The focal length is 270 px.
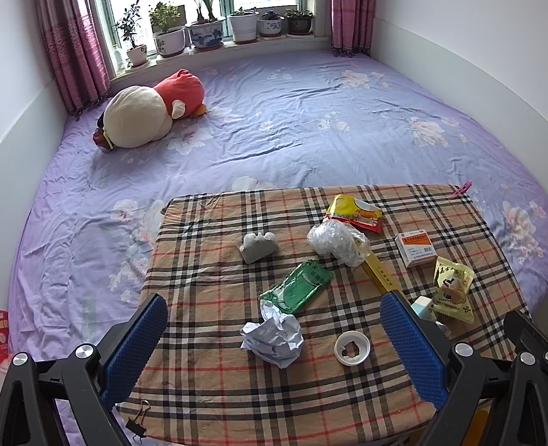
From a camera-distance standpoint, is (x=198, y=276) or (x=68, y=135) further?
(x=68, y=135)

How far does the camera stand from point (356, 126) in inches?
40.05

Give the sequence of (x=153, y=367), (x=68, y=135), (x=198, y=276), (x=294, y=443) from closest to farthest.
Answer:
1. (x=294, y=443)
2. (x=153, y=367)
3. (x=198, y=276)
4. (x=68, y=135)

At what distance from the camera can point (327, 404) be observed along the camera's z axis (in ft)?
0.734

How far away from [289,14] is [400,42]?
2.502ft

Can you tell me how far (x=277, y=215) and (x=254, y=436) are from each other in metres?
0.310

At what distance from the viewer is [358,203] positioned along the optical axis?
39.6cm

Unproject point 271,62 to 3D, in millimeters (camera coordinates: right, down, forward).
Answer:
(-14, -1020, 1468)

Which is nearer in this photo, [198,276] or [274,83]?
[198,276]

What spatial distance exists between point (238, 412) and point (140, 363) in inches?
7.98

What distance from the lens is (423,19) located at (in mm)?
992

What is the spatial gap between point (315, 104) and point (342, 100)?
156mm

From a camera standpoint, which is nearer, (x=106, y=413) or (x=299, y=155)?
(x=106, y=413)

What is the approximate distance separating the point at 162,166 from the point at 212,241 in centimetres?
64.7

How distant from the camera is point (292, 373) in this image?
0.823ft

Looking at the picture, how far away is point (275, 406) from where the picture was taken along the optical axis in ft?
0.742

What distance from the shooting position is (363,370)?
0.804 ft

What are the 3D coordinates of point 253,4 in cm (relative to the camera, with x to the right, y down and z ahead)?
(-14.3, -149.6, 135.6)

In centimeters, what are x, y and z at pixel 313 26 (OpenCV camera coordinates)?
(27.7, -137.0, 146.8)

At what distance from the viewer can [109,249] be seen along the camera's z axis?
645 mm

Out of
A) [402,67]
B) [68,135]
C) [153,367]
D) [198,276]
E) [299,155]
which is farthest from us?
[402,67]

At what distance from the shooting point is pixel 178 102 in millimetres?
981

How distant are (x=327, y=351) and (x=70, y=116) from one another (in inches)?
68.60
